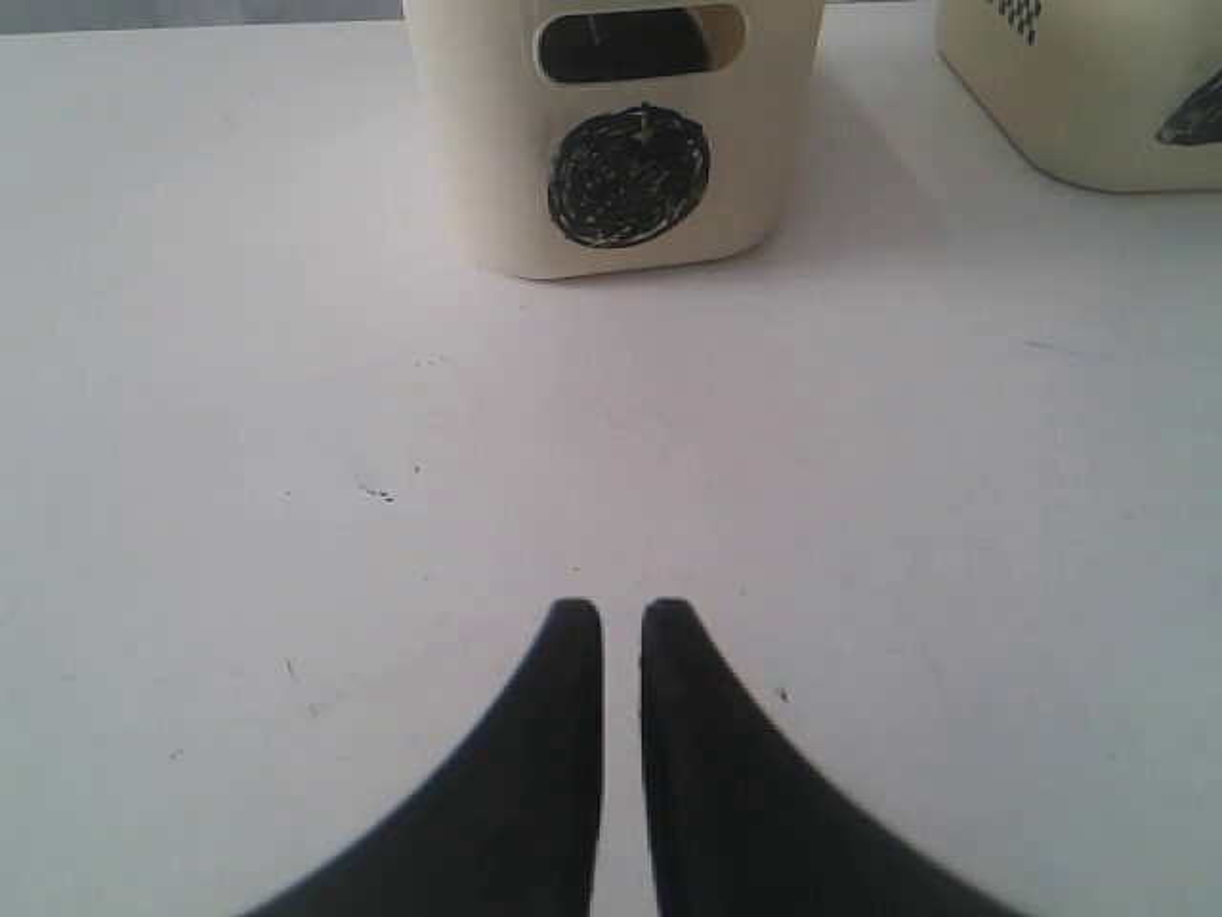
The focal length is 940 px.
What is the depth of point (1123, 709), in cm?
25.9
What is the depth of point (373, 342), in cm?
38.4
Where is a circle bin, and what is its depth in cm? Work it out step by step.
Location: (617, 134)
Edge pixels: (434, 139), (795, 139)
Apparent span = 795 - 434 = 361 px
True span ≈ 14.7 cm
Distance from the camera = focal length · true span / apparent span = 940 · 14.7 / 361 = 38.3 cm
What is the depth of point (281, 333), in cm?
38.9
